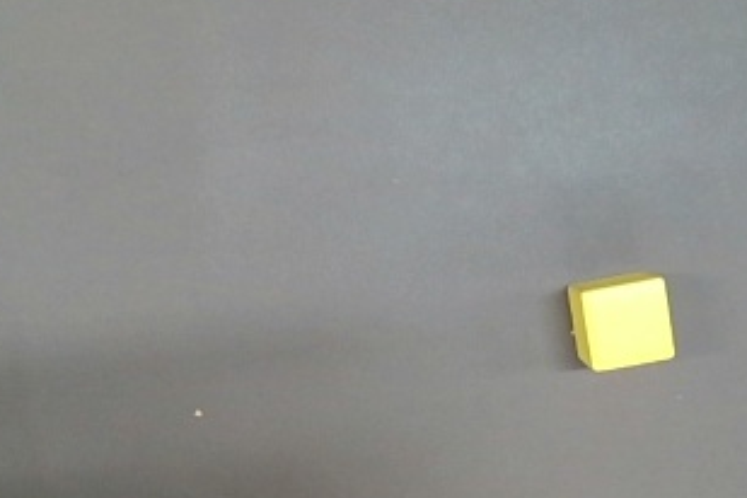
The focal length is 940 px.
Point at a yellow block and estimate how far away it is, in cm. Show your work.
Location: (622, 320)
Opposite edges: (614, 275), (629, 368)
Span in pixels = sqrt((629 - 614)^2 + (368 - 275)^2) = 94 px
Physical span: about 5.6 cm
Distance = focal length * physical span / span in pixels = 940 * 5.6 / 94 = 56.0 cm
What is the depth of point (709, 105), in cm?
57.9
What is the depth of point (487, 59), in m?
0.576
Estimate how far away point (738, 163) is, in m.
0.584
